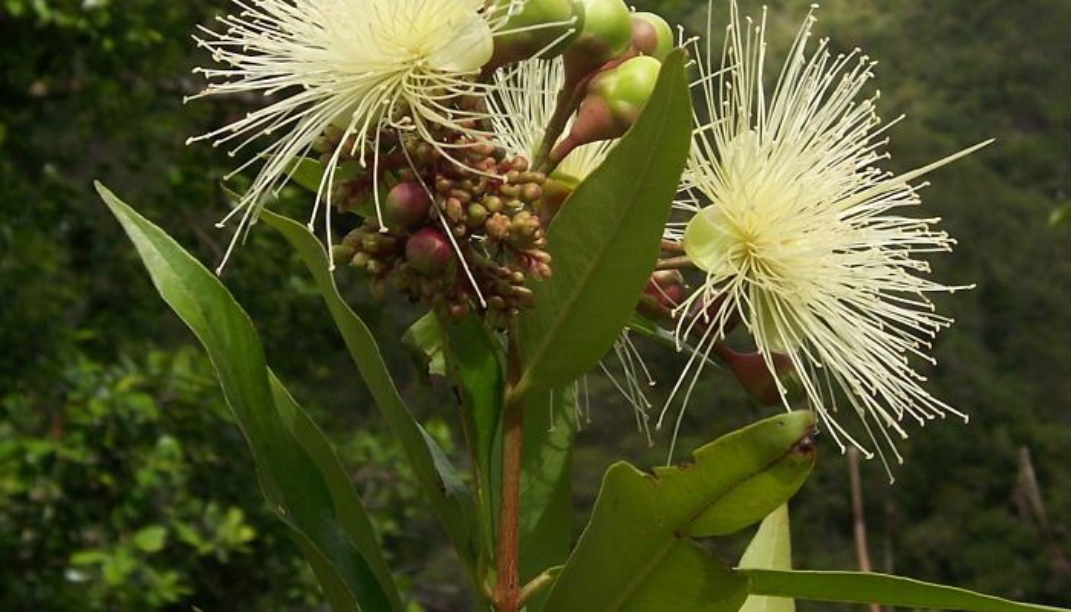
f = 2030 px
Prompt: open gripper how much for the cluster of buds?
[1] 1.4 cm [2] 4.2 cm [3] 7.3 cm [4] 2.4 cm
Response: 2

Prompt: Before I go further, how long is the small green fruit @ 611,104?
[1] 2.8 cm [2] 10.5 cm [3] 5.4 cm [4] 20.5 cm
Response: 1

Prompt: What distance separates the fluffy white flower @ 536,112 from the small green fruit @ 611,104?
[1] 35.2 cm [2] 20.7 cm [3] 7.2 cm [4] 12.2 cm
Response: 3

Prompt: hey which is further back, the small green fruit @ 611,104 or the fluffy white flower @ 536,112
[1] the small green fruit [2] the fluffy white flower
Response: 2

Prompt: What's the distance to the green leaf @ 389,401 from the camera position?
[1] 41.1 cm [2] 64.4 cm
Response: 1

